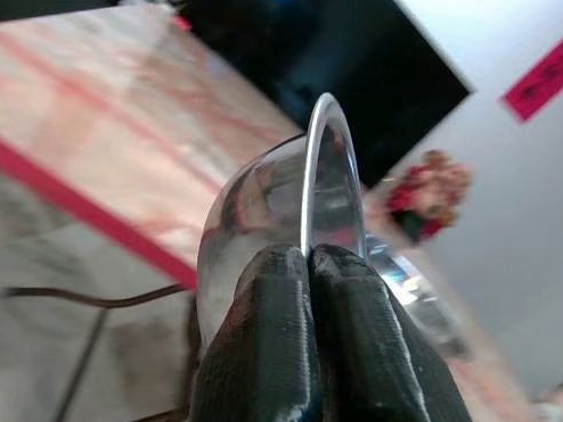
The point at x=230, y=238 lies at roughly 13.4 centimetres from the camera.
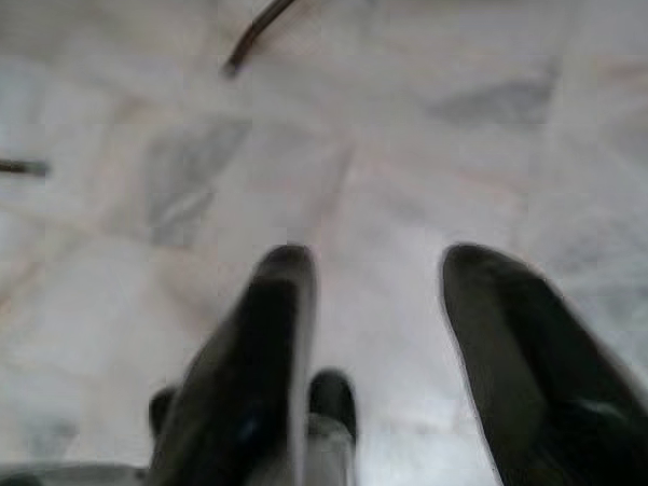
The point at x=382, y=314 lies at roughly 63.8 centimetres from the camera.
